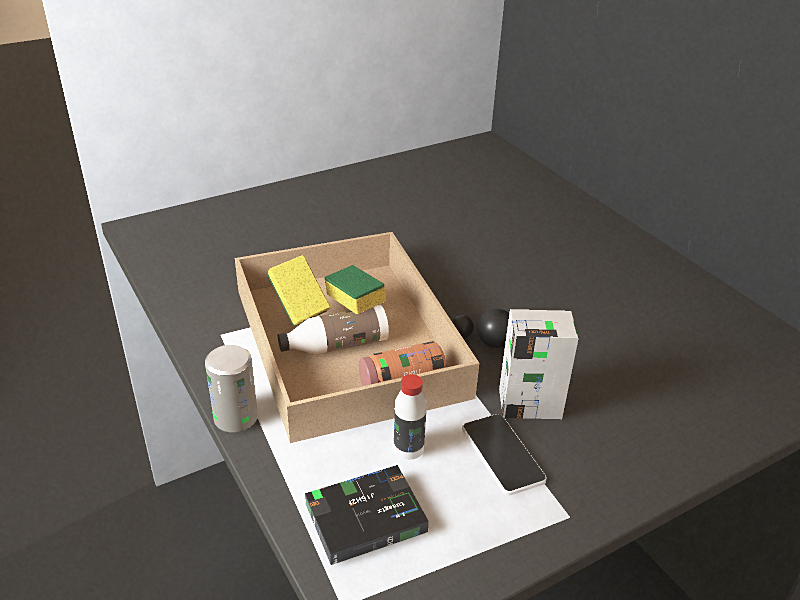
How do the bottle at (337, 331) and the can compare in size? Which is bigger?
bottle
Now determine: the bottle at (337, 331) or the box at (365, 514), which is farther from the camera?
bottle
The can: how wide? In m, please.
0.065
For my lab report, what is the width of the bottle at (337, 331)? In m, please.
0.059
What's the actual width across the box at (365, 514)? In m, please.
0.139
